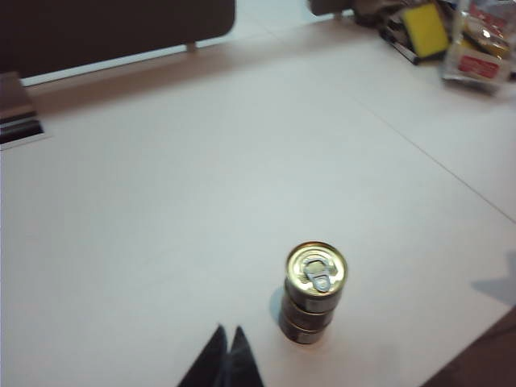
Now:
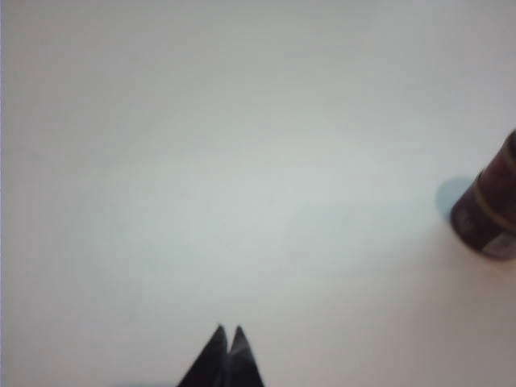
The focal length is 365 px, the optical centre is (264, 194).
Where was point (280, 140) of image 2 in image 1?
[158, 284]
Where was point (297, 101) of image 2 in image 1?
[168, 246]
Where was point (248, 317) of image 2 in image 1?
out of view
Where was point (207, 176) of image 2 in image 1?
[107, 331]
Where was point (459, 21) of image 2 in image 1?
[277, 145]
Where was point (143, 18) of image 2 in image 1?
[33, 196]
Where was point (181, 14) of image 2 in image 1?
[65, 184]
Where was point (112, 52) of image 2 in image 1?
[12, 236]
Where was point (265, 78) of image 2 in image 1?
[141, 231]
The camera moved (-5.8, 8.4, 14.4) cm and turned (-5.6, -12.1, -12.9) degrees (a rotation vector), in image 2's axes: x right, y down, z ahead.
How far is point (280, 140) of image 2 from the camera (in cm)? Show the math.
Match in image 1: (158, 284)
Lens distortion: small
With the camera's turn undone = (158, 284) rotated by (5.6, 12.1, 12.9) degrees = (226, 228)
Parallax in y = 228 - 140 = 88 px
Pixels from centre = 228 - 194 = 34 px
Depth = (focal length * move down - pixels from centre * move ahead) / parallax = (365 * 8.4 - 34 * 14.4) / 88 = (3066 - 489.6) / 88 = 2576.4 / 88 = 29.3 cm
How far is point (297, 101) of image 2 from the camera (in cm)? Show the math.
Match in image 1: (168, 246)
Lens distortion: small
With the camera's turn undone = (168, 246) rotated by (5.6, 12.1, 12.9) degrees = (242, 196)
Parallax in y = 196 - 101 = 95 px
Pixels from centre = 196 - 194 = 2 px
Depth = (focal length * move down - pixels from centre * move ahead) / parallax = (365 * 8.4 - 2 * 14.4) / 95 = (3066 - 28.8) / 95 = 3037.2 / 95 = 32.0 cm
